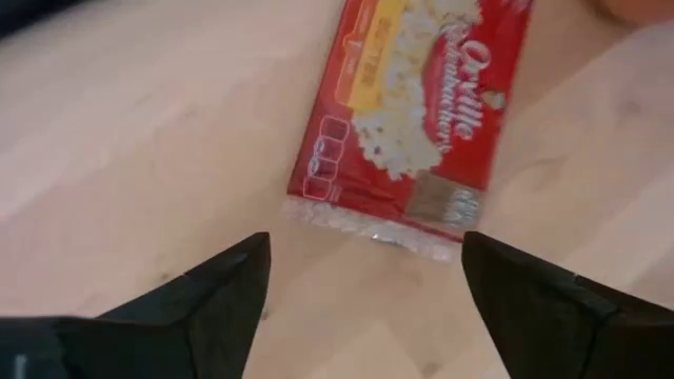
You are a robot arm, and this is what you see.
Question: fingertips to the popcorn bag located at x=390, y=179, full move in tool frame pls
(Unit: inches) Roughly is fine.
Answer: Using the gripper's own axes, the move from the fingertips to the popcorn bag located at x=390, y=179 is 1 in to the right, 0 in up and 3 in forward.

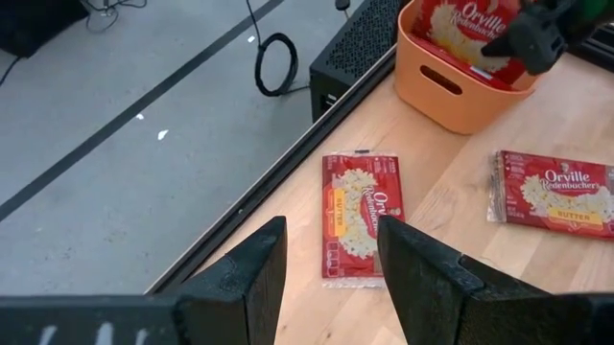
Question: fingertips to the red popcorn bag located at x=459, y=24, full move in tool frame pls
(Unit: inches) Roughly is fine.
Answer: Using the gripper's own axes, the move from the fingertips to the red popcorn bag located at x=459, y=24 is 7 in to the right, 4 in up and 13 in forward.

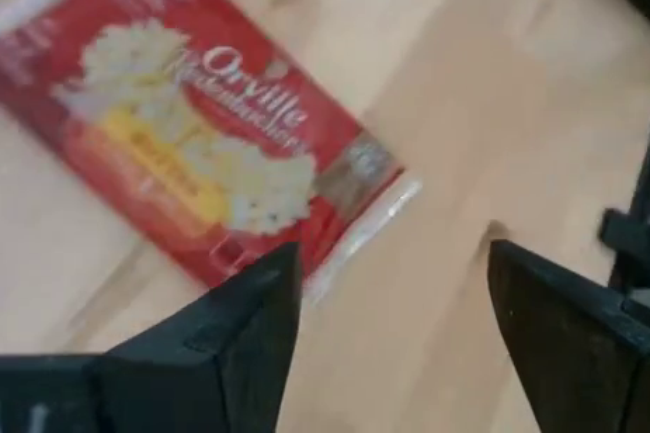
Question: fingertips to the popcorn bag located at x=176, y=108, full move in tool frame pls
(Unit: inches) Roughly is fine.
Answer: Using the gripper's own axes, the move from the fingertips to the popcorn bag located at x=176, y=108 is 3 in to the left, 1 in up and 4 in forward.

